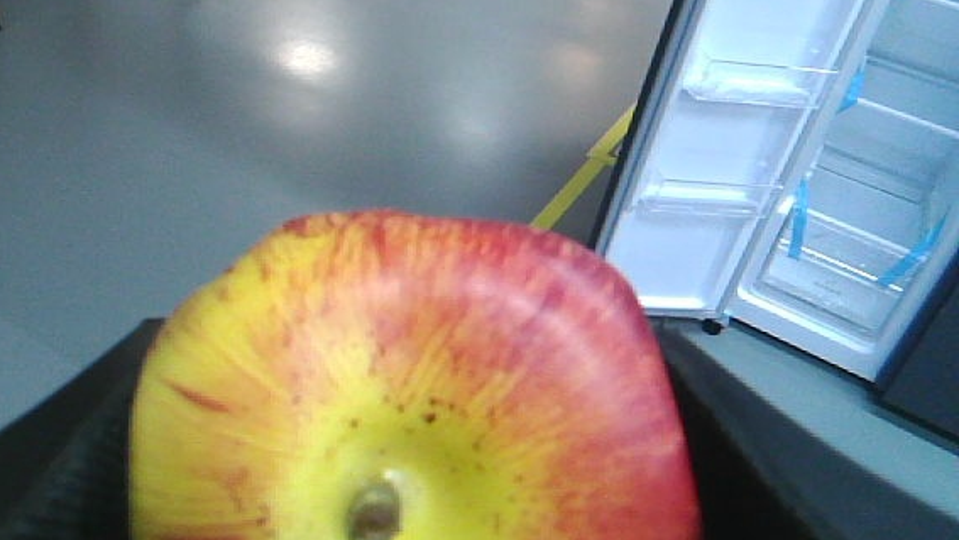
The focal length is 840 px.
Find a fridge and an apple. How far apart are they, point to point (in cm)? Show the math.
Fridge: at (780, 210), depth ≈ 188.0 cm
Apple: at (411, 412), depth ≈ 8.6 cm
Offset in the image plane ≈ 82.0 cm
Depth offset = 188.0 - 8.6 = 179.4 cm
Straight-line distance = √(offset in the image plane² + depth offset²) = √(82.0² + 179.4²) = 197.3 cm
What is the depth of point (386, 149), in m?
2.55
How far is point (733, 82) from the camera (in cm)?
161.0
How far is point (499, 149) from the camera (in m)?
2.65
